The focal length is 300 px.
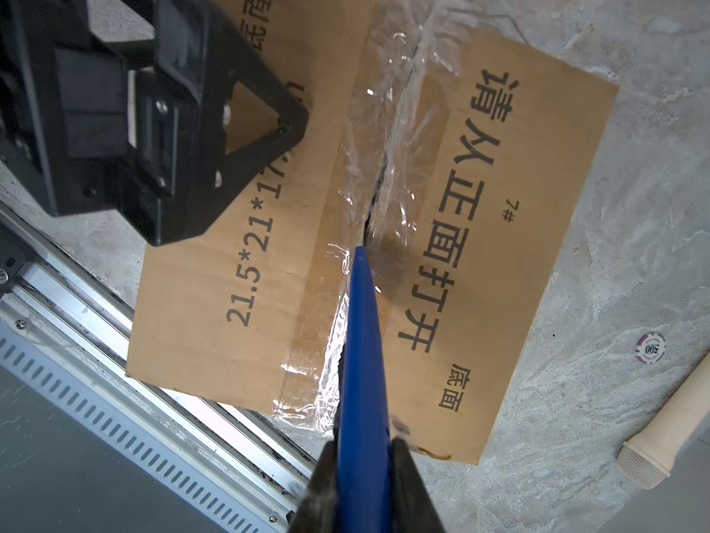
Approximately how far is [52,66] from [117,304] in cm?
33.1

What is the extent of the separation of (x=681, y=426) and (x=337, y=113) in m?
0.540

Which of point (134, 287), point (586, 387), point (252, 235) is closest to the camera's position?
point (252, 235)

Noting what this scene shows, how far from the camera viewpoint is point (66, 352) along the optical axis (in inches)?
12.85

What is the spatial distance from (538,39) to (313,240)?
352 mm

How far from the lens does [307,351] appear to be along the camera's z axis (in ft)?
0.528

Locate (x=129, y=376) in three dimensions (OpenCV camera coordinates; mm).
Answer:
(-123, 56, 160)

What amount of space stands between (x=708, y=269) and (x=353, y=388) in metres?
0.543

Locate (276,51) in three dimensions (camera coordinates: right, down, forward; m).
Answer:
(-0.037, -0.093, 0.147)

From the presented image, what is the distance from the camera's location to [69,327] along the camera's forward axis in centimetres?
32.6

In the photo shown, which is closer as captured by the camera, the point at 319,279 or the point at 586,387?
the point at 319,279

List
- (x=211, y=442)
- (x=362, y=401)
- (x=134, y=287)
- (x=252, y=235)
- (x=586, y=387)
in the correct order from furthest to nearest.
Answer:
(x=586, y=387), (x=211, y=442), (x=134, y=287), (x=252, y=235), (x=362, y=401)

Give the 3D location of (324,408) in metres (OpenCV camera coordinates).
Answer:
(-0.017, 0.074, 0.162)

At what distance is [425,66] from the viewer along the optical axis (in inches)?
5.87

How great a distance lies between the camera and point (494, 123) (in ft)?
0.501

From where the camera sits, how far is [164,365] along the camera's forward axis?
0.161 m

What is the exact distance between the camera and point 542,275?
0.164 metres

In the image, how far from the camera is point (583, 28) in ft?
1.100

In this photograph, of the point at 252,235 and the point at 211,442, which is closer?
the point at 252,235

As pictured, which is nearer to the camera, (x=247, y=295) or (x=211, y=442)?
(x=247, y=295)

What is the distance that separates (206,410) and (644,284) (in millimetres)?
562

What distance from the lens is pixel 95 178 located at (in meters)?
0.095

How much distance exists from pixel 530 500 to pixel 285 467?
13.66 inches
